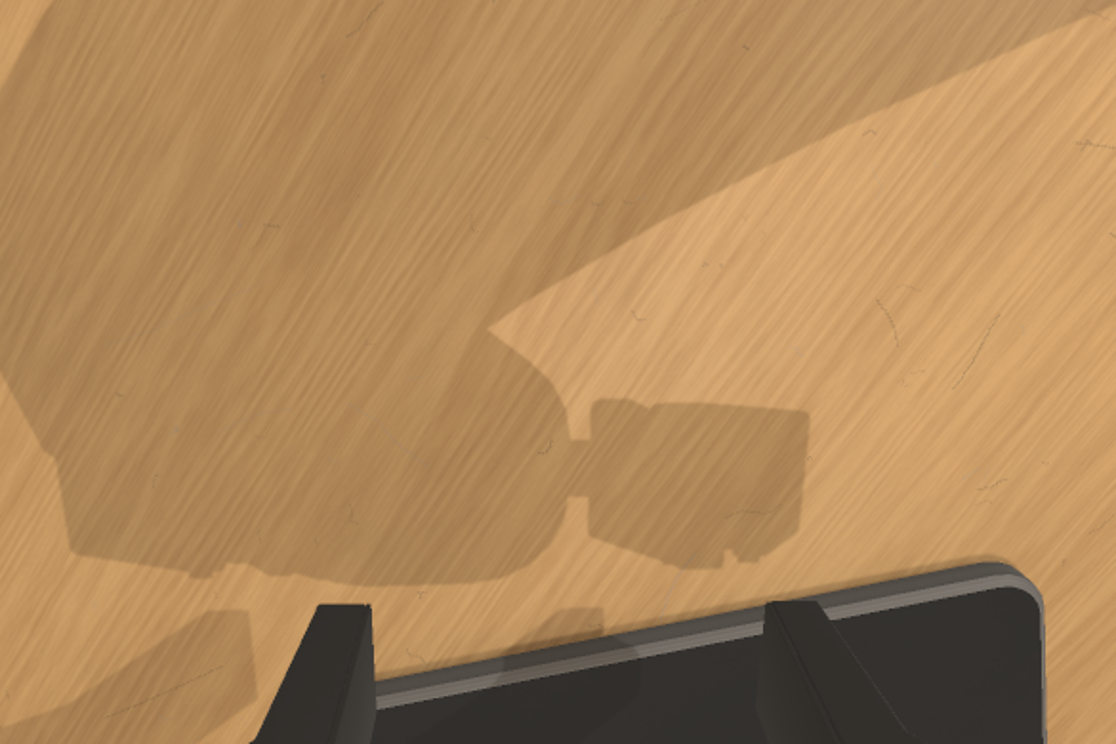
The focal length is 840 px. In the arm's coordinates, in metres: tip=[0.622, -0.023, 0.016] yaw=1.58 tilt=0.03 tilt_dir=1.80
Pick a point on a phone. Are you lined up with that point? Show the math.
Phone: pixel (702, 687)
Going straight down, the gripper lands at: (551, 547)
Gap right in the picture ≈ 0.032 m
Gap up in the picture ≈ -0.029 m
Picture right, in the arm's axes = (cos(yaw), sin(yaw)) = (cos(1.58), sin(1.58)) = (-0.009, 1.000)
Picture up, in the arm's axes = (-sin(yaw), cos(yaw)) = (-1.000, -0.009)
Move = gap right × picture right + gap up × picture up = 0.032 × (-0.009, 1.000) + (-0.029) × (-1.000, -0.009) = (0.029, 0.032) m
New position = tip + move = (0.622, -0.023) + (0.029, 0.032) = (0.651, 0.009) m
Distance to move = √(0.029² + 0.032²) = 0.043 m
Lined up (within 0.02 m)? 0.043 ≥ 0.02, so no
